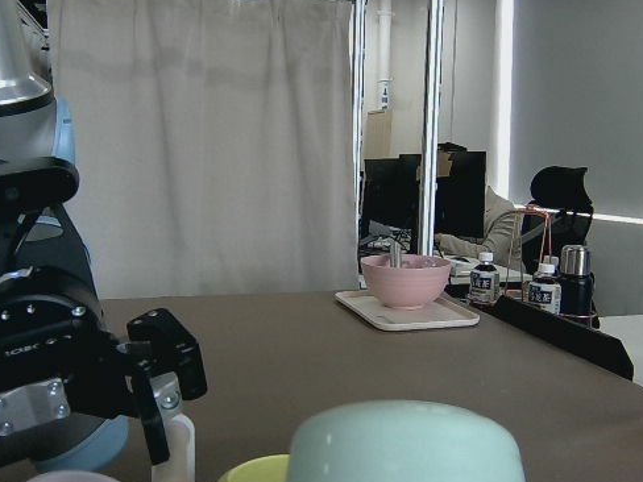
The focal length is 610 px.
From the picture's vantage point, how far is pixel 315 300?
136.8 cm

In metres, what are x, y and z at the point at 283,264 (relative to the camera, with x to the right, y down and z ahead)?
(-0.124, 0.076, 2.024)

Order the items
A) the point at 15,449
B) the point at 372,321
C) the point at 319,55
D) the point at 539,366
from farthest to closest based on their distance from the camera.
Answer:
1. the point at 319,55
2. the point at 372,321
3. the point at 539,366
4. the point at 15,449

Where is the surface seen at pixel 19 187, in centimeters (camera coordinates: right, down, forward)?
(-15.3, -2.7, 31.5)

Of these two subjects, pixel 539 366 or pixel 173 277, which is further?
pixel 173 277

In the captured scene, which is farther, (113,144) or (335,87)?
(335,87)

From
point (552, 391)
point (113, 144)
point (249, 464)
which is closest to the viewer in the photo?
point (249, 464)

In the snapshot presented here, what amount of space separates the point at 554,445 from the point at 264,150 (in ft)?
4.835

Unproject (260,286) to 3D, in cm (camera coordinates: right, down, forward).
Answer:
(-20.1, 14.9, 201.1)

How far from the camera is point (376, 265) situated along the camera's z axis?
1.360m

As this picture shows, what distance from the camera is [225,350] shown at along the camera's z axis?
3.267 feet

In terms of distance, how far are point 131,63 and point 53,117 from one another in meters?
1.225

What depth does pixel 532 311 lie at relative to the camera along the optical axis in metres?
1.115

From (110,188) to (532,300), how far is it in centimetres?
128.3

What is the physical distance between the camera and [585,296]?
3.957 ft

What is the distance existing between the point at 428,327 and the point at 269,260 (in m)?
0.957

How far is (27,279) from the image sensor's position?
32.3 cm

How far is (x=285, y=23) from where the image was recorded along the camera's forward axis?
6.378ft

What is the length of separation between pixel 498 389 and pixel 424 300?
1.432 ft

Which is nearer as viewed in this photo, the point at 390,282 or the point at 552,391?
the point at 552,391

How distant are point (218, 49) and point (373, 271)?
101.7 centimetres

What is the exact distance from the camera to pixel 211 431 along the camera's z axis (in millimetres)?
698

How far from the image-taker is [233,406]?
2.517 ft
